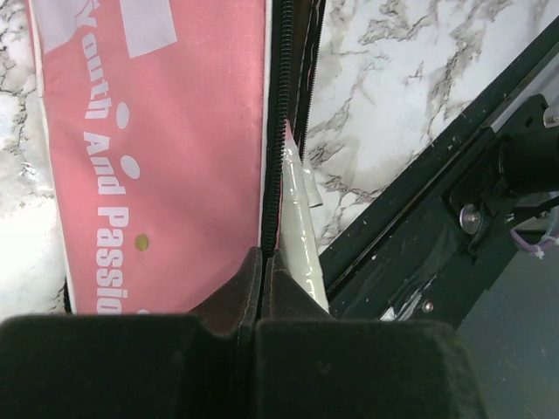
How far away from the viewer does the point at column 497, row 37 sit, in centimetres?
It's roughly 37.1 centimetres from the lens.
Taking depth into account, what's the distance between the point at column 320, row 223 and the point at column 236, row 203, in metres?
0.129 metres or so.
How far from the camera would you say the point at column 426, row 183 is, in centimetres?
The camera is 33.0 centimetres from the point at column 426, row 183.
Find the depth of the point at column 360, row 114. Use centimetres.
Approximately 29.3 centimetres.
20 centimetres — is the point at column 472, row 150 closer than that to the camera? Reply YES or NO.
NO
